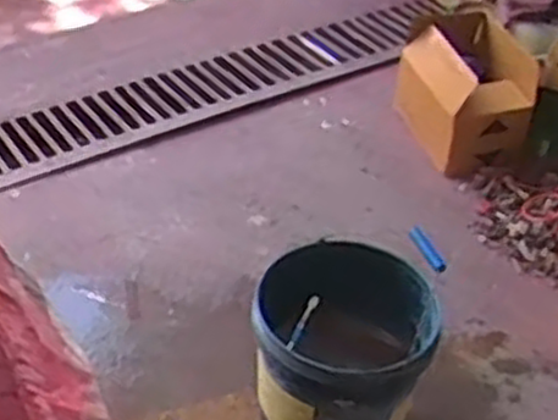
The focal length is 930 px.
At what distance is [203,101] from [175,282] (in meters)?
0.75

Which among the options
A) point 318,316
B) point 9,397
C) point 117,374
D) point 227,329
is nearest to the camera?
point 9,397

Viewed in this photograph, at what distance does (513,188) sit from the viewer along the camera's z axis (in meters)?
2.34

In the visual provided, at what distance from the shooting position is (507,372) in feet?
6.31

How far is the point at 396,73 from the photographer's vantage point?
2583 millimetres

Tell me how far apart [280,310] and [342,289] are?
4.90 inches

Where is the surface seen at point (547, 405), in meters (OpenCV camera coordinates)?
(0.528, 0.386, 1.868)

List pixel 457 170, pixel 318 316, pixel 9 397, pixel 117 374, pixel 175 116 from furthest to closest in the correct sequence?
1. pixel 175 116
2. pixel 457 170
3. pixel 117 374
4. pixel 318 316
5. pixel 9 397

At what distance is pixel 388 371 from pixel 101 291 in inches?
32.24

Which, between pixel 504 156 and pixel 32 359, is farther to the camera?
pixel 504 156

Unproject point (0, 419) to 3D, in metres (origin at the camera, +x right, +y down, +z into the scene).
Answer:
(-0.252, 0.189, 0.826)

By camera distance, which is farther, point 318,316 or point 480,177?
point 480,177

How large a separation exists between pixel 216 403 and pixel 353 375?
377mm

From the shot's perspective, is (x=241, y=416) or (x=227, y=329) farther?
(x=227, y=329)

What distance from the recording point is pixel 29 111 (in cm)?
268.5

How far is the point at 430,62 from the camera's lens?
2.51 meters

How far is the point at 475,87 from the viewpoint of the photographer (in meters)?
2.38

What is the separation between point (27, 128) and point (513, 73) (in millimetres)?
1301

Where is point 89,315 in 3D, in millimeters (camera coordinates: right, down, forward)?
(-389, 217, 1896)

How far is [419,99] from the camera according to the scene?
2.53 m

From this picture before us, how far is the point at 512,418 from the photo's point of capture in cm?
183.8

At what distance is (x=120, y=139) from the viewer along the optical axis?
2.45 meters

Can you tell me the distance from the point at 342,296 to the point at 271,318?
13.9cm
